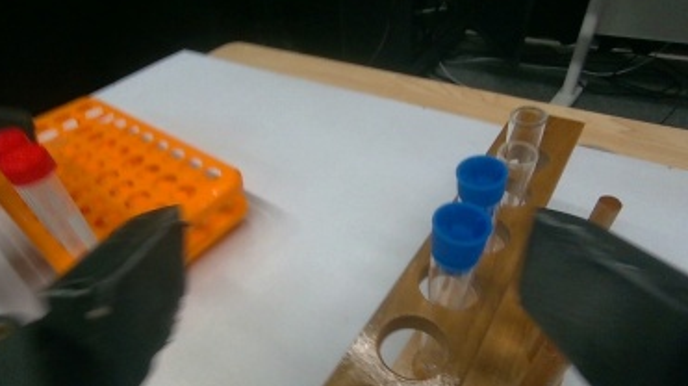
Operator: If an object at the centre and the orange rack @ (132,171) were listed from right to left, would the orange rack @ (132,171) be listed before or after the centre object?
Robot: After
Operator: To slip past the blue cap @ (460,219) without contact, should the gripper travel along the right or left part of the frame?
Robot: Left
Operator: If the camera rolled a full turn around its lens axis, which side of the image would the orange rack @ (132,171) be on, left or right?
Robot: Left
